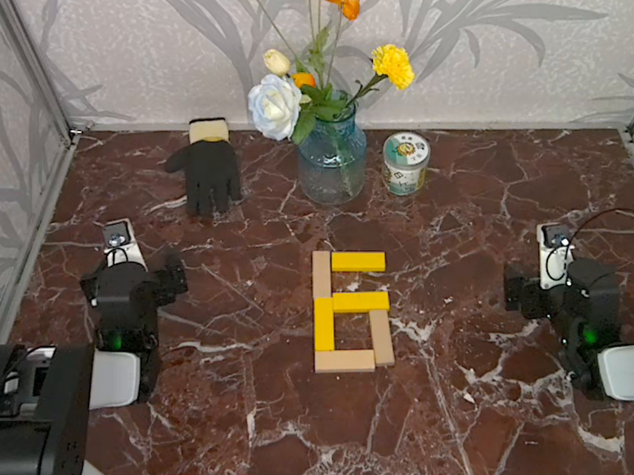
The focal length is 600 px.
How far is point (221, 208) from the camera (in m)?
1.10
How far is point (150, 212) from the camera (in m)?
1.10
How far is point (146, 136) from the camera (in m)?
1.25
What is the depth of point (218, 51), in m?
1.14
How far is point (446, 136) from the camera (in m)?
1.23
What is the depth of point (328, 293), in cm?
98.1
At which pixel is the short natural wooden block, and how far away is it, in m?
(321, 260), 1.025 m
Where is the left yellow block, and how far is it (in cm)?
(325, 309), 96.8 cm
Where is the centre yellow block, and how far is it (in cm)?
(345, 301), 97.8 cm
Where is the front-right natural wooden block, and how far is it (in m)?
(381, 344), 0.928 m
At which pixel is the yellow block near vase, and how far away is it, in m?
(339, 262), 1.031 m
